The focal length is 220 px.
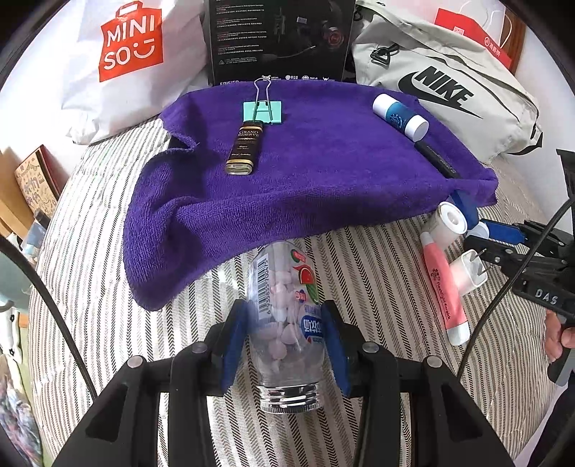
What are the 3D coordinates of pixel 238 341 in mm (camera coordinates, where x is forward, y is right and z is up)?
(88, -20, -40)

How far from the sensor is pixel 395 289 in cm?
13.3

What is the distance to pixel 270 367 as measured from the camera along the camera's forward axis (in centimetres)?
8.4

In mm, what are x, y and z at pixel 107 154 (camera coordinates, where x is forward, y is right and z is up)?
(201, -232, 124)

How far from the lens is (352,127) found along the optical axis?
0.221m

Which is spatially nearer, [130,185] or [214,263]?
[214,263]

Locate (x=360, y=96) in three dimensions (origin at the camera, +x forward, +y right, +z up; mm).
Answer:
(243, 107, 215)

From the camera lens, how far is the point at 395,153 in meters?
0.203

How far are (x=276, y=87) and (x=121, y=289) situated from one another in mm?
272

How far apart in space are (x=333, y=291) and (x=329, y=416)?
0.249 ft

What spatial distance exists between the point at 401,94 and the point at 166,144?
34.0 centimetres

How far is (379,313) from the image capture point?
12.5 centimetres

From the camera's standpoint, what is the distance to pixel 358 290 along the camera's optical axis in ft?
0.434

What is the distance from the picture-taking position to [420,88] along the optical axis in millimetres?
223

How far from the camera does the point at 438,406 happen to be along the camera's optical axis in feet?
0.137

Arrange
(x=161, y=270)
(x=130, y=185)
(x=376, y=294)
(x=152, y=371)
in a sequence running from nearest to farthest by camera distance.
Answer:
1. (x=152, y=371)
2. (x=161, y=270)
3. (x=376, y=294)
4. (x=130, y=185)

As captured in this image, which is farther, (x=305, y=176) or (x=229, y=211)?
(x=305, y=176)

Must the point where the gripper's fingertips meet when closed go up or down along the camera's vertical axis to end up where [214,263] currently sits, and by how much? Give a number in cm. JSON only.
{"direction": "up", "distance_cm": 2.6}

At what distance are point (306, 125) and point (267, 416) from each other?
259 mm

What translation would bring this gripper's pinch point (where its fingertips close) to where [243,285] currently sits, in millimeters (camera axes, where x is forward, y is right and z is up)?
(1, -25, 12)

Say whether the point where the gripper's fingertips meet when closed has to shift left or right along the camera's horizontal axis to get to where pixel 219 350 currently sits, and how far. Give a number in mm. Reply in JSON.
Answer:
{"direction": "left", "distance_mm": 24}

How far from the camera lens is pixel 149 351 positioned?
106 millimetres

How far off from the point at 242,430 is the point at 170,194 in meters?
0.142

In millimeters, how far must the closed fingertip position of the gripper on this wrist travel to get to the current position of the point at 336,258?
47

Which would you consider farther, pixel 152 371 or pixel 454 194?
pixel 454 194

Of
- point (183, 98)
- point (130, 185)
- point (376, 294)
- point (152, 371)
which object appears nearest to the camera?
point (152, 371)

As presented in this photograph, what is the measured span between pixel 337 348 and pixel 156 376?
71 millimetres
